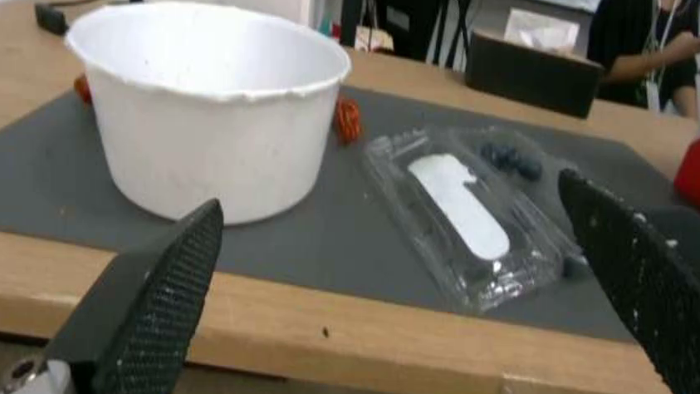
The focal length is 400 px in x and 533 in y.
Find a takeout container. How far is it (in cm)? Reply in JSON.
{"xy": [214, 97], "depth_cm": 25.6}
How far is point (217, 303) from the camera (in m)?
0.263
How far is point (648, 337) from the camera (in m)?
0.087
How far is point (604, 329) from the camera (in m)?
0.293
